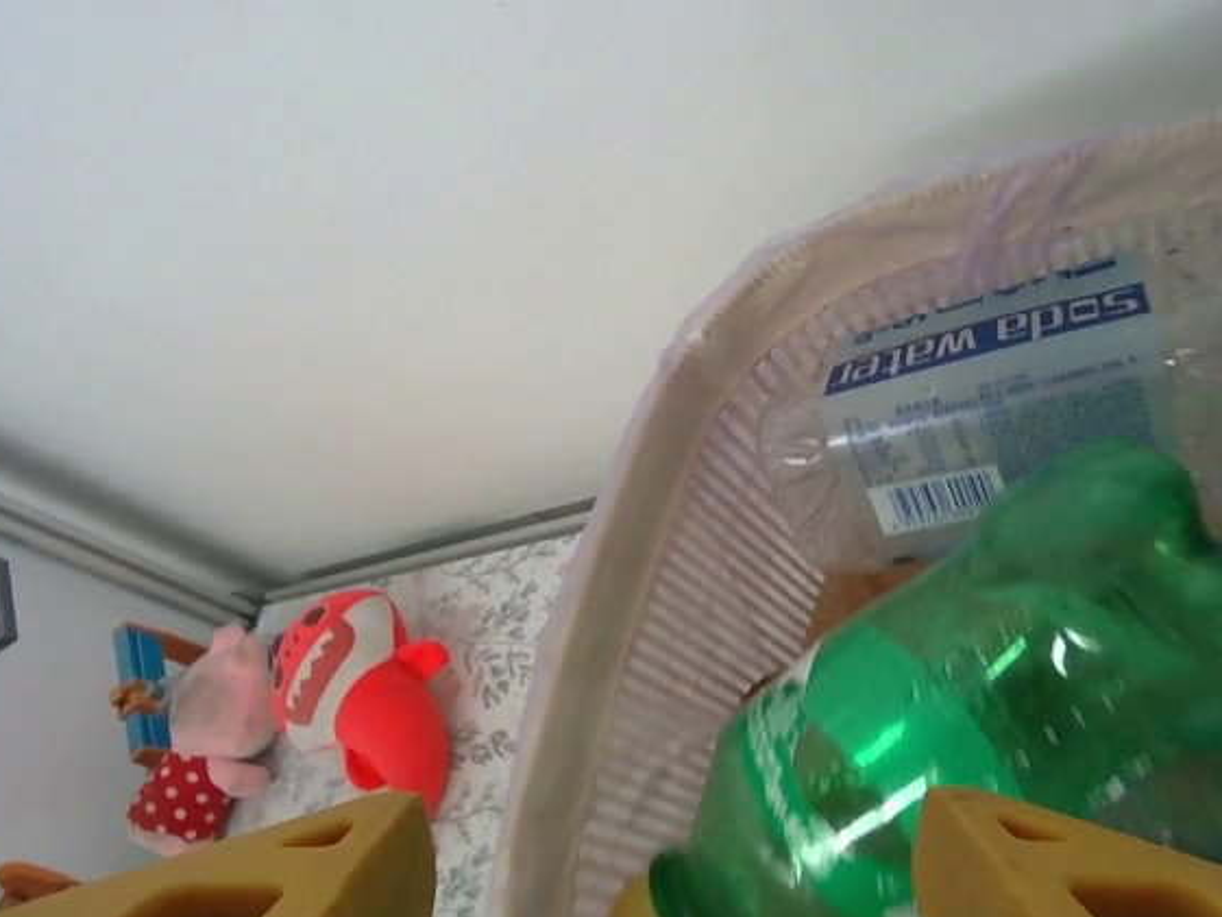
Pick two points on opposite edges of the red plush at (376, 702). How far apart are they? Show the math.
Real size ≈ 12.5 cm
Endpoints: (277, 702), (434, 702)
Size in pixels = 434 − 277 = 157 px
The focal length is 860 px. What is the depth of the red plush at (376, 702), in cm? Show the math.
Distance from the camera = focal length × real size / size in pixels = 860 × 12.5 / 157 = 68.5 cm
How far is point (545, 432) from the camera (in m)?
0.67
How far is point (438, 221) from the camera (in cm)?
48.8
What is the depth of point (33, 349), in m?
0.65
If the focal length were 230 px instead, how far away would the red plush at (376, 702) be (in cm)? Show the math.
Distance from the camera = focal length × real size / size in pixels = 230 × 12.5 / 157 = 18.3 cm
